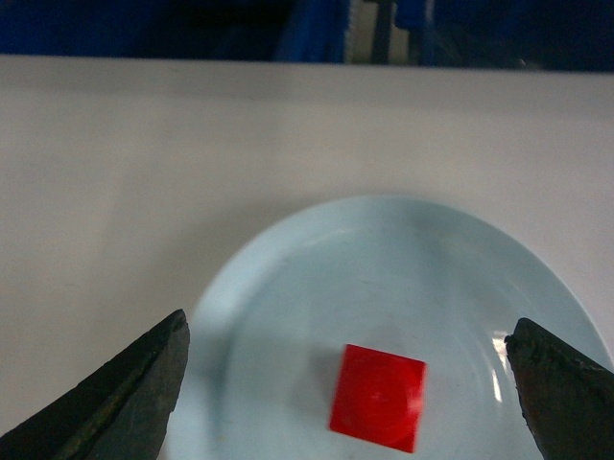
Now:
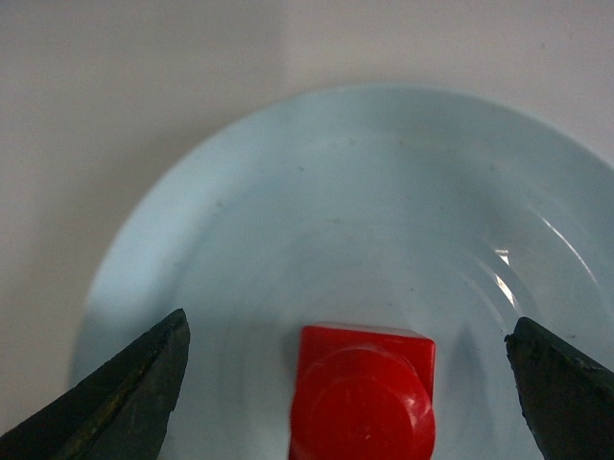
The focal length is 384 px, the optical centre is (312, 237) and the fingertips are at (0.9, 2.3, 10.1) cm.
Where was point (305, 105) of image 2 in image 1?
[355, 203]
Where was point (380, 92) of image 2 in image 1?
[406, 201]
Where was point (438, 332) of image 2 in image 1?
[430, 367]
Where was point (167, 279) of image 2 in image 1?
[242, 307]
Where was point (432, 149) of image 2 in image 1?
[437, 242]
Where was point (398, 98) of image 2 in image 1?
[418, 206]
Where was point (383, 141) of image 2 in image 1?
[404, 232]
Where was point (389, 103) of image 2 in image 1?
[412, 209]
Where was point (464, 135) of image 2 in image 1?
[460, 236]
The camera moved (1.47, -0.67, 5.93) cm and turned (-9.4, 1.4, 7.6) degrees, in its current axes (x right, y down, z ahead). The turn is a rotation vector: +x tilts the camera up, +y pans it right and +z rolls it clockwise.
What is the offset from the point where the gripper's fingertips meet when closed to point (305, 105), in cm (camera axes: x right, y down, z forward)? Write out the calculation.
Match in image 1: (355, 203)
Lens distortion: small
With the camera's turn undone = (355, 203) rotated by (9.4, -1.4, -7.6) degrees = (337, 133)
Parallax in x = 337 - 305 = 32 px
Pixels from centre = 337 - 312 = 25 px
Depth = (focal length * move right - pixels from centre * move ahead) / parallax = (384 * 1.47 - 25 * 5.93) / 32 = (564.48 - 148.25) / 32 = 416.23 / 32 = 13.0 cm
Right of the camera = (x - centre x) * depth / focal length = (305 - 312) * 13.0 / 384 = -0.2 cm
Down from the camera = (y - centre y) * depth / focal length = (105 - 237) * 13.0 / 384 = -4.5 cm
From the fingertips = (right, down, depth) - fingertips = (-0.2, -4.5, 13.0) - (0.9, 2.3, 10.1) = (-1.1, -6.8, 2.9) cm
If I closed now, would that point be between the fingertips? no
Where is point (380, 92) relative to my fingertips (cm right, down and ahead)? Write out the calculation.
Match in image 1: (406, 201)
Lens distortion: small
With the camera's turn undone = (406, 201) rotated by (9.4, -1.4, -7.6) degrees = (389, 124)
Parallax in y = 124 - 92 = 32 px
Pixels from centre = 124 - 237 = -113 px
Depth = (focal length * move down - pixels from centre * move ahead) / parallax = (384 * (-0.67) - (-113) * 5.93) / 32 = (-257.28 - (-670.09)) / 32 = 412.81 / 32 = 12.9 cm
Right of the camera = (x - centre x) * depth / focal length = (380 - 312) * 12.9 / 384 = 2.3 cm
Down from the camera = (y - centre y) * depth / focal length = (92 - 237) * 12.9 / 384 = -4.9 cm
From the fingertips = (right, down, depth) - fingertips = (2.3, -4.9, 12.9) - (0.9, 2.3, 10.1) = (1.4, -7.2, 2.8) cm
If I closed now, would that point be between the fingertips? no
